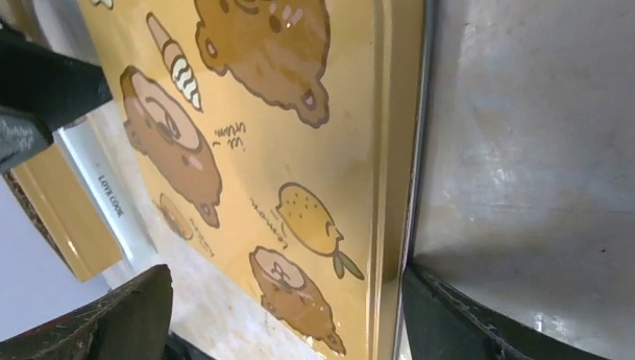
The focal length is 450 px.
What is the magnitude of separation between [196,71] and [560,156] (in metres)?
0.117

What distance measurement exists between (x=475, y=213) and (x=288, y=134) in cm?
5.7

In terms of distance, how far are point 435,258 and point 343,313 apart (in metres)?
0.045

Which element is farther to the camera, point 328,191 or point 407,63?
point 328,191

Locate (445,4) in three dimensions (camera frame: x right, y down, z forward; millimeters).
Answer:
(26, -36, 97)

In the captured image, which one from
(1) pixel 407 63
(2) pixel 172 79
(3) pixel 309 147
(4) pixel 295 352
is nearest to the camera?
(1) pixel 407 63

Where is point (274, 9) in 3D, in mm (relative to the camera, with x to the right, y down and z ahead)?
(-11, -42, 114)

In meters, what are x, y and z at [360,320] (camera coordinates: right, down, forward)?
(0.015, 0.050, 0.157)

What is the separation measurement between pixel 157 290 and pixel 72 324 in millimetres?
36

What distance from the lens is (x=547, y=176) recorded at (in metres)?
0.098

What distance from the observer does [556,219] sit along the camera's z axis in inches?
4.01

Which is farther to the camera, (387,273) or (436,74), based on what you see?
(387,273)

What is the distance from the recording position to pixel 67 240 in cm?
43.7

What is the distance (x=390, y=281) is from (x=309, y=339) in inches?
3.07

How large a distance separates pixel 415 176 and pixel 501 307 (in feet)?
0.147

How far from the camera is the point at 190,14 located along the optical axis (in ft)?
0.473

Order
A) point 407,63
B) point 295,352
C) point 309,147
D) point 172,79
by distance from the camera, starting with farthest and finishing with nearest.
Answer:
point 295,352
point 172,79
point 309,147
point 407,63

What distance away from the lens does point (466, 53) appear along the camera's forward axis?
0.098 metres

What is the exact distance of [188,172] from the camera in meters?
0.213

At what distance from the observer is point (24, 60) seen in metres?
0.238

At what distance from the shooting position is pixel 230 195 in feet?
0.621

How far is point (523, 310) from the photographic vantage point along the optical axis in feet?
0.397
